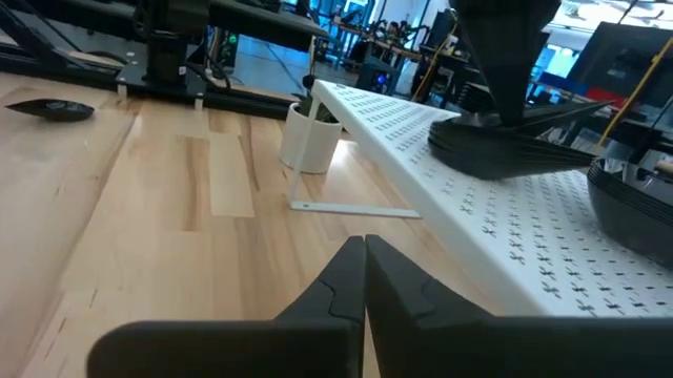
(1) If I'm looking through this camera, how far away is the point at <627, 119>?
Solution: about 2084 millimetres
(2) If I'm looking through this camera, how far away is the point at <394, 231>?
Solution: about 394 millimetres
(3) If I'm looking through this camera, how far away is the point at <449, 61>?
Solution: about 4163 millimetres
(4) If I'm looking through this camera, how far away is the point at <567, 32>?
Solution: about 3522 millimetres
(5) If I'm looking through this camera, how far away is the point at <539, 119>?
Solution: about 219 millimetres
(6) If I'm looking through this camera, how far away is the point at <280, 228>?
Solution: about 337 millimetres
